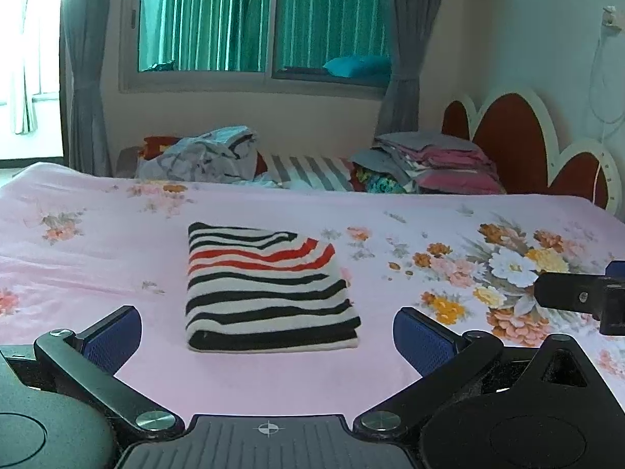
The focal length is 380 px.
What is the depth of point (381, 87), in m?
2.248
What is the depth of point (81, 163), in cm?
202.1
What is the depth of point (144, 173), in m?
1.578
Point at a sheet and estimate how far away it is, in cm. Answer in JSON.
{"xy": [62, 246], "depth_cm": 59.9}
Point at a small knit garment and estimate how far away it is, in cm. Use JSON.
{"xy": [262, 289], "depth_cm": 49.8}
